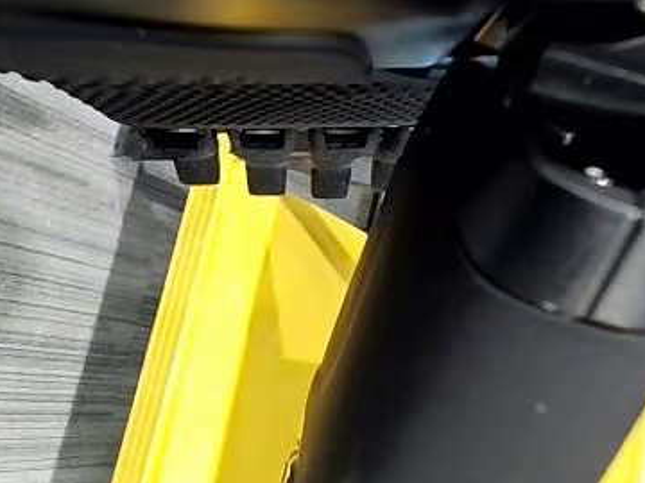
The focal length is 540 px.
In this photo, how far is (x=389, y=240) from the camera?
0.261ft

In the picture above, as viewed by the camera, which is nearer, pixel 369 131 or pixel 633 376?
pixel 633 376

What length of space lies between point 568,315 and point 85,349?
2.236 feet

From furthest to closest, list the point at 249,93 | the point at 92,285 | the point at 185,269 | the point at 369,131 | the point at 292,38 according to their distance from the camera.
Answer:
1. the point at 92,285
2. the point at 185,269
3. the point at 369,131
4. the point at 249,93
5. the point at 292,38

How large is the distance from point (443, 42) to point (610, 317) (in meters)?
0.039

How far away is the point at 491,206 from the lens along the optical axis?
66mm

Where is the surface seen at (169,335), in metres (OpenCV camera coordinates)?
(-0.154, 0.095, 0.540)

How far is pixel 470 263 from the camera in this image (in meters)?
0.069

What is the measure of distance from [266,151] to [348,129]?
3.4 cm

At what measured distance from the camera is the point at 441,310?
7.3 centimetres

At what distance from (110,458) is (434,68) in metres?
0.748

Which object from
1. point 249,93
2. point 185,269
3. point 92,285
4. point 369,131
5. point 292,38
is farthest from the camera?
point 92,285

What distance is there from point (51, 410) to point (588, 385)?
0.685m

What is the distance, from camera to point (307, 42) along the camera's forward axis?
6.3 centimetres

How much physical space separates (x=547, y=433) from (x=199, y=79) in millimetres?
69

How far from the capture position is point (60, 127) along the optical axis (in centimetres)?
60.8

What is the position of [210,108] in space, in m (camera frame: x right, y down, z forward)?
(-0.021, -0.025, 0.099)

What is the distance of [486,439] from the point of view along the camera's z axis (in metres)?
0.078

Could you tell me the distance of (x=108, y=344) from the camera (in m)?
0.679

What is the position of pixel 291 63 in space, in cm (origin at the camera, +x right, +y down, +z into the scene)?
(-0.4, -2.3, 6.8)

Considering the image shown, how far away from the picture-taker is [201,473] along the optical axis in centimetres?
55.5

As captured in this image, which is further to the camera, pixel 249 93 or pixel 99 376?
pixel 99 376
